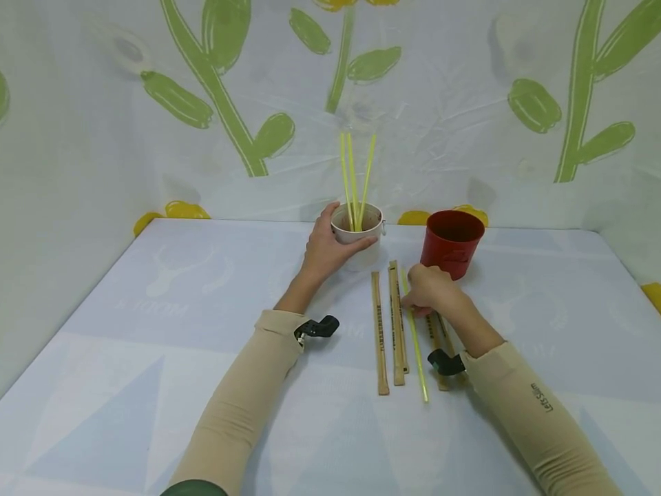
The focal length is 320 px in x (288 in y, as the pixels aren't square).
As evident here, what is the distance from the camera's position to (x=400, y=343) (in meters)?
0.496

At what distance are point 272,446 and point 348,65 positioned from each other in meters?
0.617

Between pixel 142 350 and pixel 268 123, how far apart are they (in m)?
0.457

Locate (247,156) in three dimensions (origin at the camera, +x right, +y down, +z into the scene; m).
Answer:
(-0.157, -0.194, 0.642)

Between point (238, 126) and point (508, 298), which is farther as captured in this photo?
point (238, 126)

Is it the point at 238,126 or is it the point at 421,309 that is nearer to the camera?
the point at 421,309

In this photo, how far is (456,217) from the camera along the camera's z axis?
20.99 inches

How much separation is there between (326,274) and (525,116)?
45.8 centimetres

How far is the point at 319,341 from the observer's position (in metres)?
0.515

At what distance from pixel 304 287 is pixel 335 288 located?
0.118m

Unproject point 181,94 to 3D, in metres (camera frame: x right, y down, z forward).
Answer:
(-0.249, -0.287, 0.578)

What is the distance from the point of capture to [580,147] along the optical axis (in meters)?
0.550

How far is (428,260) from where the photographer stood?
1.815 ft

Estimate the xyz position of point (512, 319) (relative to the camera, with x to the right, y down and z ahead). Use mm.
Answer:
(306, 134, 514)

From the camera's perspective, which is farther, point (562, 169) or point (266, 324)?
point (562, 169)

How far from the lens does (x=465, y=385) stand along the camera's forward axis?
43.9cm

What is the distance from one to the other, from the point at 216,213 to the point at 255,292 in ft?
0.841

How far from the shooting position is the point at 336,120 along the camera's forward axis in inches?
22.77

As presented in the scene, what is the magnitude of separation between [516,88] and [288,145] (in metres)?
0.411

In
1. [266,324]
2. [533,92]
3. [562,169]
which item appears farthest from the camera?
[562,169]

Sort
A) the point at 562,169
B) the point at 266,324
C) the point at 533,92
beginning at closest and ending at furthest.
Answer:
the point at 266,324 < the point at 533,92 < the point at 562,169

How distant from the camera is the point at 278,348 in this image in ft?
1.427

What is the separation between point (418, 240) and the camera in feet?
2.262
